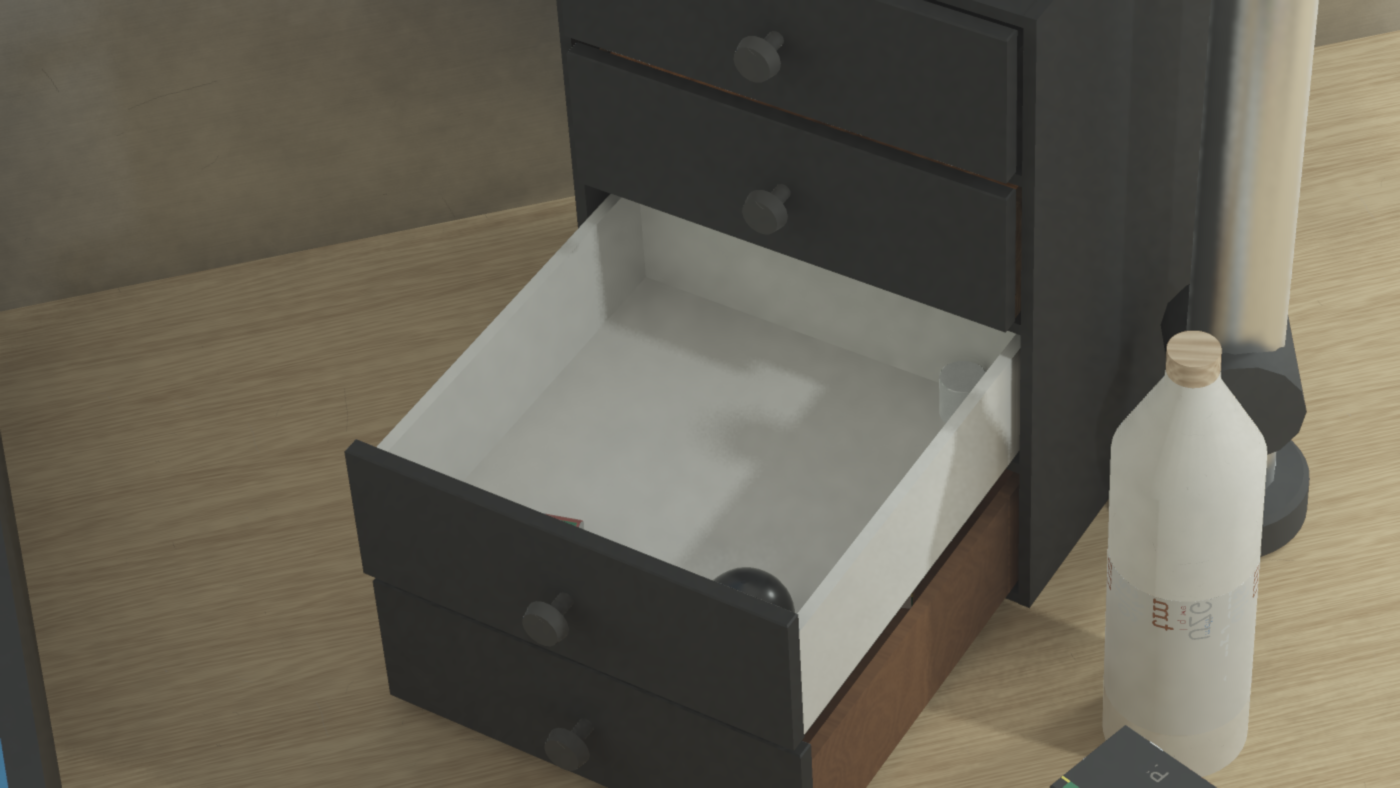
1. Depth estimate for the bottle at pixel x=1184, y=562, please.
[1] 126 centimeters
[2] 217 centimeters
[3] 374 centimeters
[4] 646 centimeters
[2] 217 centimeters
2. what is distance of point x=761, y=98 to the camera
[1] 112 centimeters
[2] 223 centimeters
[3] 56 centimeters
[2] 223 centimeters
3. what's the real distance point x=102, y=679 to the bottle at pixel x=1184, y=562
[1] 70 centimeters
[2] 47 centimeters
[1] 70 centimeters
